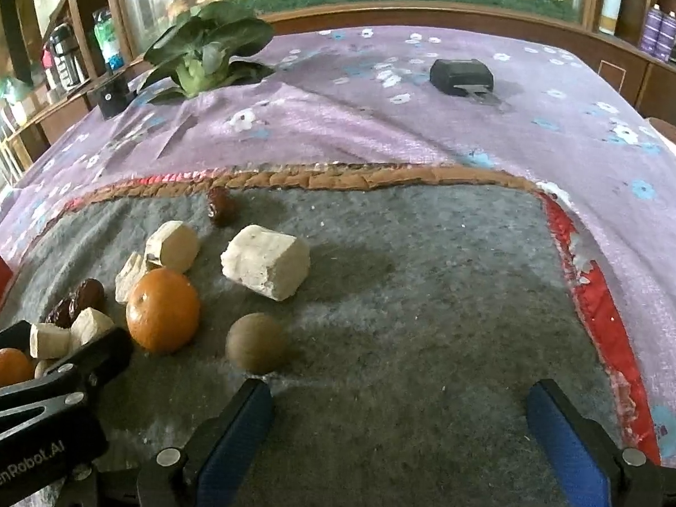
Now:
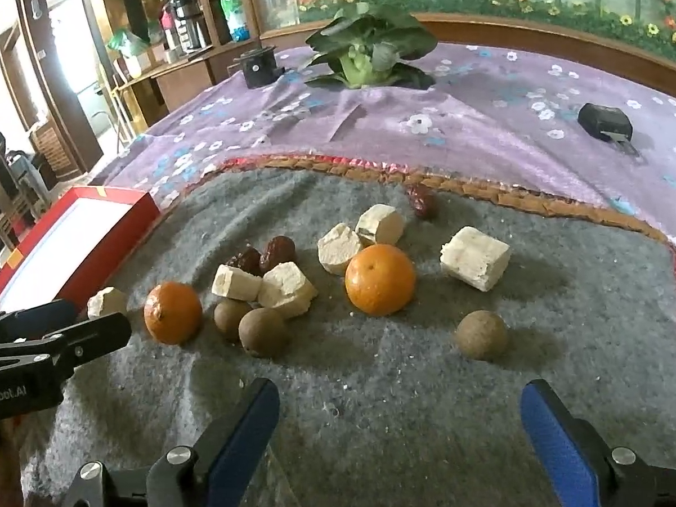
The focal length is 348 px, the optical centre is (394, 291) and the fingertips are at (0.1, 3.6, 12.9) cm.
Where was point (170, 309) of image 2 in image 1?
[3, 377]
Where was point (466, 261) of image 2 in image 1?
[246, 269]
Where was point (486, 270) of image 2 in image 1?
[268, 276]
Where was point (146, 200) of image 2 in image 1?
out of view
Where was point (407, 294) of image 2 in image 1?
[186, 322]
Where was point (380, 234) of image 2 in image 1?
[167, 257]
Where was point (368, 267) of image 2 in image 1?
[139, 300]
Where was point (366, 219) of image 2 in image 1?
[151, 242]
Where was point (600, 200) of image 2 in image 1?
[445, 158]
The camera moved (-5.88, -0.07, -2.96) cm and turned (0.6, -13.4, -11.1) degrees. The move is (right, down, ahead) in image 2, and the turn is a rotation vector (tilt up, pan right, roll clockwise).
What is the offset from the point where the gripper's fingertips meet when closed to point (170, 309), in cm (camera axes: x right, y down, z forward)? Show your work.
Match in image 1: (3, 377)
Lens distortion: too large to triangulate
Estimated depth ≈ 15.2 cm
Right of the camera ≈ -11.5 cm
Down from the camera ≈ 0.9 cm
Offset = (right, down, depth) − fingertips = (-11.5, 0.9, 15.2) − (0.1, 3.6, 12.9) = (-11.6, -2.7, 2.3) cm
Between the fingers? no
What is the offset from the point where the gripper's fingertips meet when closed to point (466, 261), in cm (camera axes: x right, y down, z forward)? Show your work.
Match in image 1: (246, 269)
Lens distortion: too large to triangulate
Estimated depth ≈ 16.4 cm
Right of the camera = (x − centre x) × depth / focal length = (466 − 394) × 16.4 / 348 = 3.4 cm
Down from the camera = (y − centre y) × depth / focal length = (261 − 291) × 16.4 / 348 = -1.4 cm
Offset = (right, down, depth) − fingertips = (3.4, -1.4, 16.4) − (0.1, 3.6, 12.9) = (3.3, -5.0, 3.5) cm
Between the fingers? no
